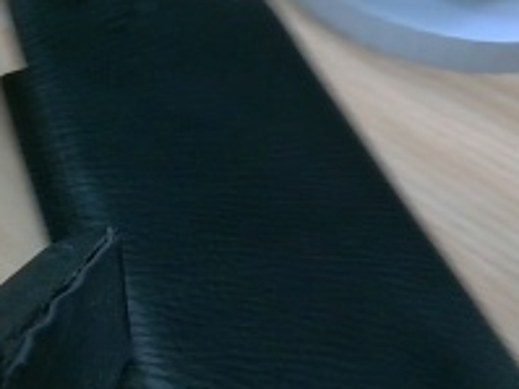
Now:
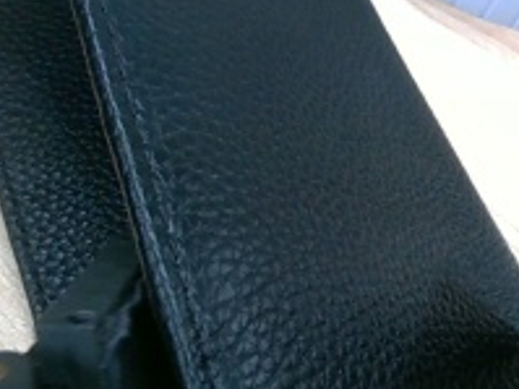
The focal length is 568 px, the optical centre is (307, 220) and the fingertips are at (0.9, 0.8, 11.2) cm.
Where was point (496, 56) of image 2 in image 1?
[441, 95]
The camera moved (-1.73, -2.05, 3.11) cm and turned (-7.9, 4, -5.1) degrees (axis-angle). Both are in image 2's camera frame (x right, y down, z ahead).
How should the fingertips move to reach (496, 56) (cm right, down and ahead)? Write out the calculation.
Same point in image 1: (441, 95)
Lens distortion: small
Corrected for the turn = (441, 95) rotated by (7.9, -4, 5.1) degrees = (418, 24)
Shift in x = 418 - 496 = -78 px
Pixels from centre = 418 - 307 = 111 px
Depth = (focal length * move right - pixels from centre * move ahead) / shift = (568 * (-1.73) - 111 * 3.11) / (-78) = (-982.64 - 345.21) / (-78) = -1327.85 / (-78) = 17.0 cm
Right of the camera = (x - centre x) * depth / focal length = (496 - 307) * 17.0 / 568 = 5.7 cm
Down from the camera = (y - centre y) * depth / focal length = (56 - 220) * 17.0 / 568 = -4.9 cm
Offset = (right, down, depth) - fingertips = (5.7, -4.9, 17.0) - (0.9, 0.8, 11.2) = (4.8, -5.7, 5.8) cm
Between the fingers? no
